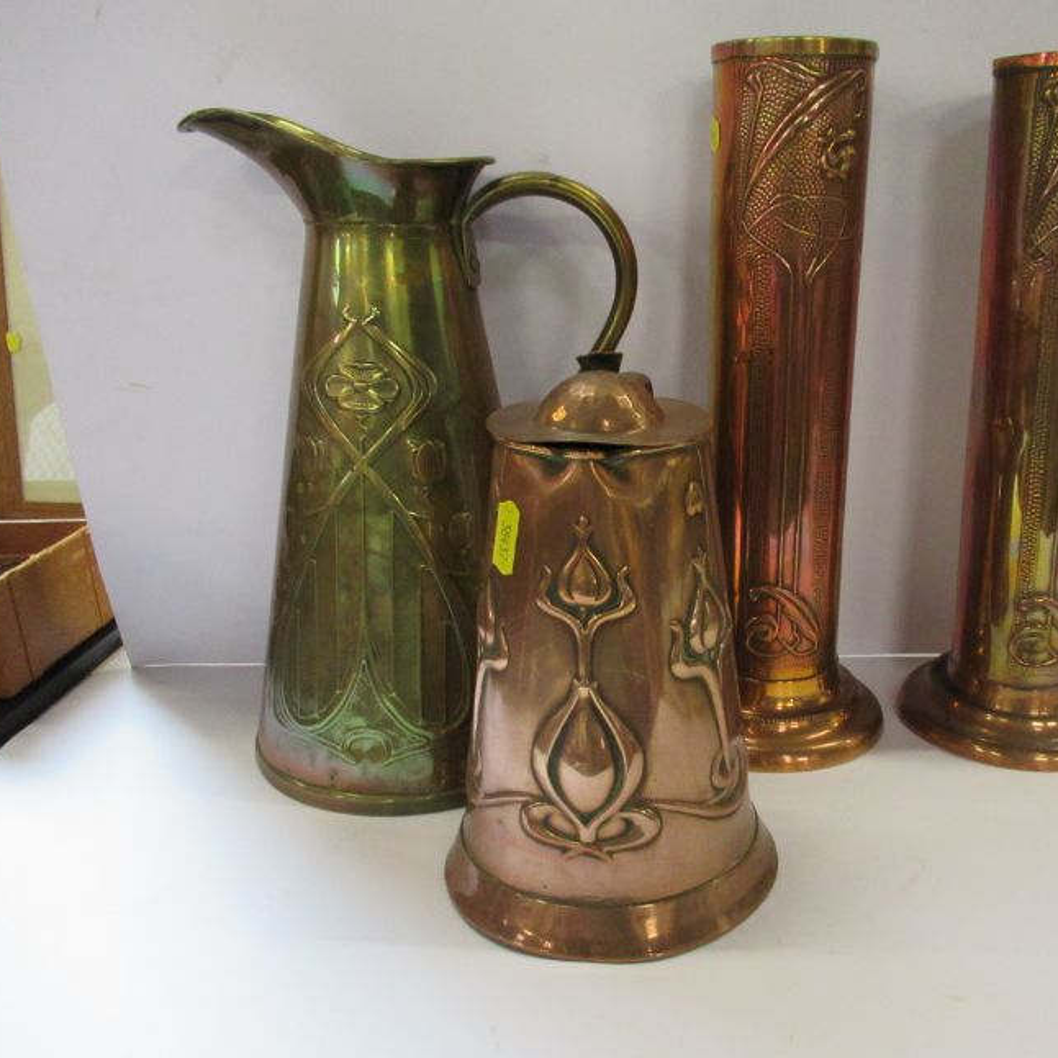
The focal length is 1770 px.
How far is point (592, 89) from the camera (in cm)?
81.7
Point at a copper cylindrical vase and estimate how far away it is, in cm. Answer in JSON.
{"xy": [791, 377], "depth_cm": 77.1}
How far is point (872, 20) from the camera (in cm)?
80.8
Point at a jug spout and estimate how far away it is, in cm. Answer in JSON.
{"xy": [344, 171], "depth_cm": 71.3}
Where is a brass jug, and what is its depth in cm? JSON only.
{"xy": [382, 467], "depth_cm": 74.2}
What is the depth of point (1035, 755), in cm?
81.7
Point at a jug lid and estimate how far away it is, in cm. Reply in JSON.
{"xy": [600, 411], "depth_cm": 65.5}
